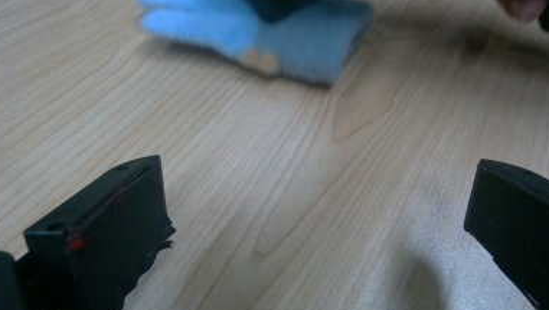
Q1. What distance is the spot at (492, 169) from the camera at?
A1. 7.4 cm.

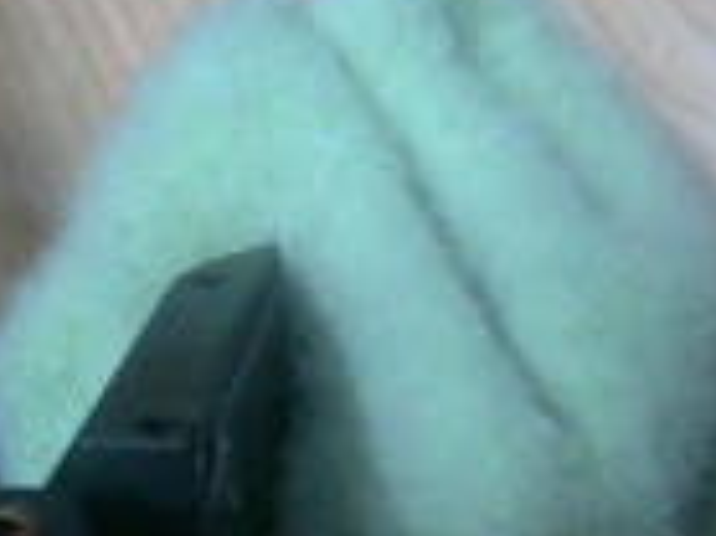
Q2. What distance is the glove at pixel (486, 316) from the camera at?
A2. 9.5 cm.

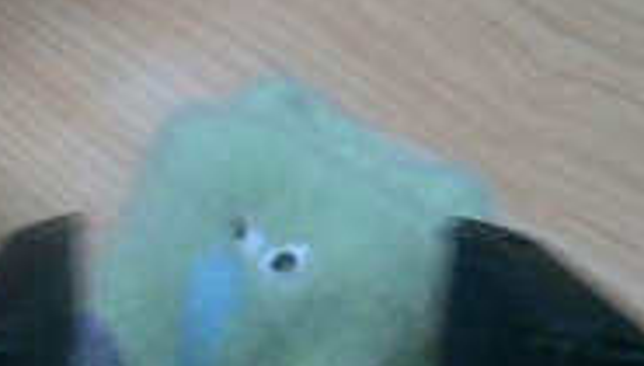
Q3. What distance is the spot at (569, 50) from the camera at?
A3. 23.5 cm.

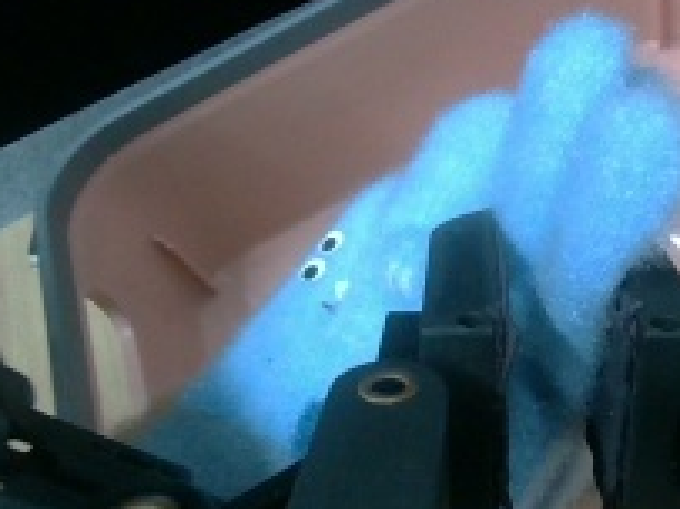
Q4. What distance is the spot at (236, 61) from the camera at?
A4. 26.7 cm.

